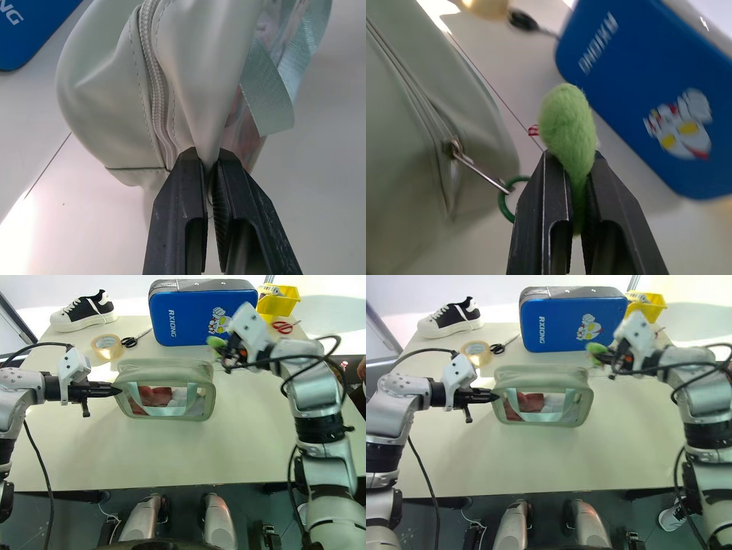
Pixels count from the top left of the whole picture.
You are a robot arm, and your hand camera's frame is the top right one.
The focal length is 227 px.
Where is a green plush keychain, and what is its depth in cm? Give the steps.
Pixel: (568, 123)
Endpoints: (557, 85), (584, 208)
Apparent span = √((584 - 557)² + (208 - 85)²) = 126 px
Real span ≈ 4.2 cm
Distance from the camera = focal length × real span / apparent span = 227 × 4.2 / 126 = 7.6 cm
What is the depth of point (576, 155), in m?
0.069
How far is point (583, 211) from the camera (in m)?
0.068
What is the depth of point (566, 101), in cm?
7.4
